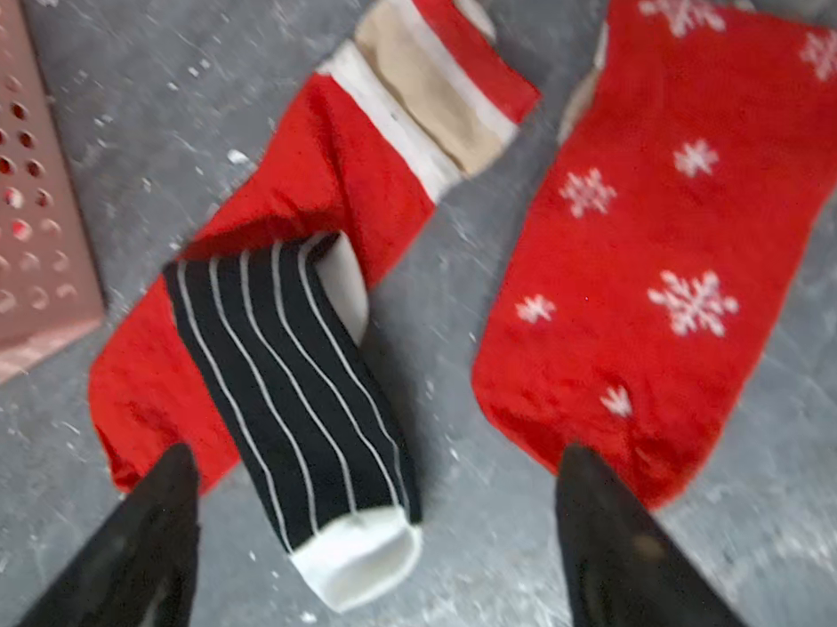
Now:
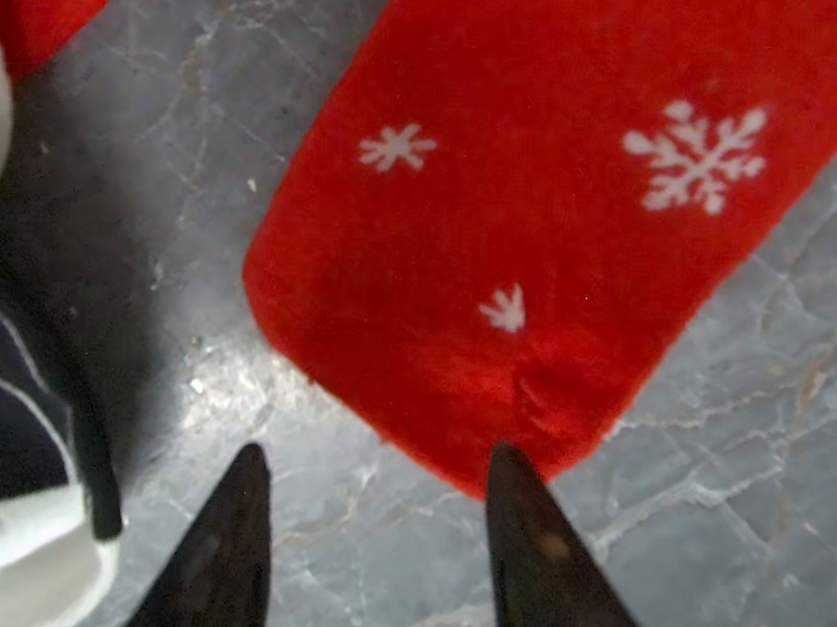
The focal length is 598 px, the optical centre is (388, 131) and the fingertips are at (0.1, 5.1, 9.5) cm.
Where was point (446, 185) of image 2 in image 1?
[564, 326]
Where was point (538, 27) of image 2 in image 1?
[584, 248]
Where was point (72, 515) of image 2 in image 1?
[397, 522]
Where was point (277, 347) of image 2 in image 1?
[492, 424]
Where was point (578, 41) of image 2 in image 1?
[604, 252]
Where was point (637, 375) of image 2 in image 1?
[707, 441]
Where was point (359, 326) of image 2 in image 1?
[535, 410]
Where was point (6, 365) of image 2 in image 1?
[368, 430]
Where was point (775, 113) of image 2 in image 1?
[722, 274]
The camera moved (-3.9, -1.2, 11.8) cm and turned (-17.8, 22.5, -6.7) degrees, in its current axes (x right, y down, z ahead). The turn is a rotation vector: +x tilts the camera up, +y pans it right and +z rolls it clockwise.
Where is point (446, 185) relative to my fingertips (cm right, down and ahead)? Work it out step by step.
Match in image 1: (564, 326)
Lens distortion: small
Without the rotation = (564, 326) rotated by (17.8, -22.5, 6.7) degrees = (309, 133)
Parallax in x = 309 - 446 = -137 px
Pixels from centre = 309 - 388 = -79 px
Depth = (focal length * move right - pixels from centre * move ahead) / parallax = (598 * (-3.9) - (-79) * 11.8) / (-137) = (-2332.2 - (-932.2)) / (-137) = -1400 / (-137) = 10.2 cm
Right of the camera = (x - centre x) * depth / focal length = (446 - 388) * 10.2 / 598 = 1.0 cm
Down from the camera = (y - centre y) * depth / focal length = (185 - 131) * 10.2 / 598 = 0.9 cm
From the fingertips = (right, down, depth) - fingertips = (1.0, 0.9, 10.2) - (0.1, 5.1, 9.5) = (0.9, -4.2, 0.7) cm
Is that point where the fingertips would close? no
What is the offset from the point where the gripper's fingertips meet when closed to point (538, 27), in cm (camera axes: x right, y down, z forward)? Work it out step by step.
Match in image 1: (584, 248)
Lens distortion: small
Without the rotation = (584, 248) rotated by (17.8, -22.5, 6.7) degrees = (337, 65)
Parallax in x = 337 - 538 = -201 px
Pixels from centre = 337 - 388 = -51 px
Depth = (focal length * move right - pixels from centre * move ahead) / parallax = (598 * (-3.9) - (-51) * 11.8) / (-201) = (-2332.2 - (-601.8)) / (-201) = -1730.4 / (-201) = 8.6 cm
Right of the camera = (x - centre x) * depth / focal length = (538 - 388) * 8.6 / 598 = 2.2 cm
Down from the camera = (y - centre y) * depth / focal length = (27 - 131) * 8.6 / 598 = -1.5 cm
From the fingertips = (right, down, depth) - fingertips = (2.2, -1.5, 8.6) - (0.1, 5.1, 9.5) = (2.1, -6.6, -0.9) cm
Is that point where the fingertips would close? no
